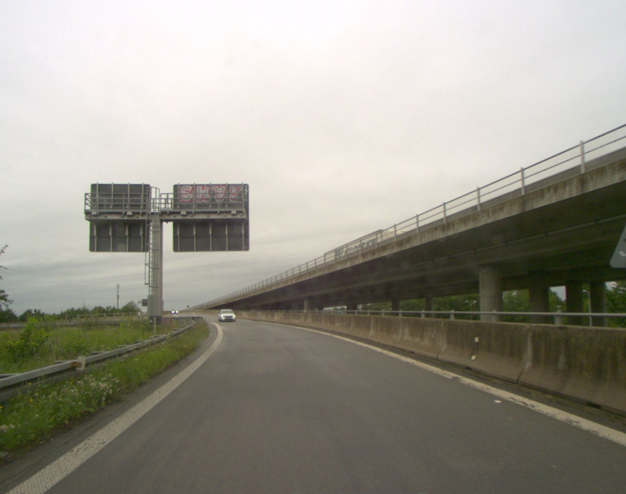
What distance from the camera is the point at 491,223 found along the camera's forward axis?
1679cm

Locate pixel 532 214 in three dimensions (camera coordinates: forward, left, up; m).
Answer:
(14.94, -8.25, 1.14)

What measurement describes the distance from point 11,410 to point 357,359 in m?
8.86

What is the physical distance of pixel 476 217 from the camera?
58.9 feet

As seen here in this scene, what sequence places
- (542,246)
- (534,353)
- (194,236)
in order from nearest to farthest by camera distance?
1. (534,353)
2. (542,246)
3. (194,236)

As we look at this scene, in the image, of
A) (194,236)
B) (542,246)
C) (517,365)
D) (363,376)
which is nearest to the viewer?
(517,365)

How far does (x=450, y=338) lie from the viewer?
8693mm

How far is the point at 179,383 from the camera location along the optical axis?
27.0 feet

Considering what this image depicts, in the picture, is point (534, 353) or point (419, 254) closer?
point (534, 353)

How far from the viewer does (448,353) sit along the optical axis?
874 centimetres

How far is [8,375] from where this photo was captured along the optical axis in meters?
7.62

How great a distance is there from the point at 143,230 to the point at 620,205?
23224mm

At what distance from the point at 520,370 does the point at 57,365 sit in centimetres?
1042

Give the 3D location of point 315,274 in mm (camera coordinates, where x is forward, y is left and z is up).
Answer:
(36363, -166, -2784)

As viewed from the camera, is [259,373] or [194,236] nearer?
[259,373]

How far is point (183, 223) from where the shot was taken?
23.3 metres

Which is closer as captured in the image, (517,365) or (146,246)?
(517,365)

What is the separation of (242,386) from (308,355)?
15.5ft

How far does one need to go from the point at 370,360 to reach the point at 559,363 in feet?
20.1

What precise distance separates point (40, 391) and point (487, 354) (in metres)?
7.76

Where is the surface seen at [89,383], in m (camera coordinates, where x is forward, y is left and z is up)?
(6.16, 3.97, -2.39)

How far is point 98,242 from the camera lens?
75.6 feet

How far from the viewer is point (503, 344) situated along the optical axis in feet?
22.2
